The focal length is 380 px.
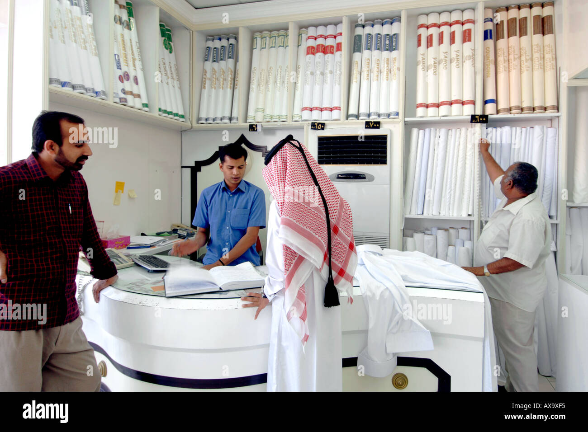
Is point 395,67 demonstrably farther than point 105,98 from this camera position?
Yes

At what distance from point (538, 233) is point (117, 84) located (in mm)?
3031

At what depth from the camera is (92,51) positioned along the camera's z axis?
259cm

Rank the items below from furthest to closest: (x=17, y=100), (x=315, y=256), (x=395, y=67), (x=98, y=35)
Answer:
(x=395, y=67) > (x=98, y=35) > (x=17, y=100) > (x=315, y=256)

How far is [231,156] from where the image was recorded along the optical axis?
2.47m

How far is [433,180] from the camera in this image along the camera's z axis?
3150 millimetres

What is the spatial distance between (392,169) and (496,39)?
133cm

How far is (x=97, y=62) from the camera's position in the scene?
2.62 m

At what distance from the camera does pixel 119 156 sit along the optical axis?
10.3 feet

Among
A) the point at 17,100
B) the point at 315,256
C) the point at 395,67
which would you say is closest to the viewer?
the point at 315,256

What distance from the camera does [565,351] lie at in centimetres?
213

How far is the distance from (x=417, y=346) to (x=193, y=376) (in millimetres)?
1024

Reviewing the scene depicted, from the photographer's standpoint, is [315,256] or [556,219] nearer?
[315,256]

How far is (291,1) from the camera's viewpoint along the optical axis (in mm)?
3316

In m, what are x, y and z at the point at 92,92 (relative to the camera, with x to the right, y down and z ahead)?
(-1.35, -0.83, 2.54)

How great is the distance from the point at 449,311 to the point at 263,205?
4.20ft

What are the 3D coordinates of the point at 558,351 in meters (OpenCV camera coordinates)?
(1.55, 0.79, 2.22)

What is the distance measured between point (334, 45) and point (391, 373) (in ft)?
9.05

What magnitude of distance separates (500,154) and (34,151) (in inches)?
122

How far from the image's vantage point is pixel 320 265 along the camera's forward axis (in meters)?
1.53

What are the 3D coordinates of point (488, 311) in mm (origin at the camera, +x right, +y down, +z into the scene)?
(915, 451, 1787)
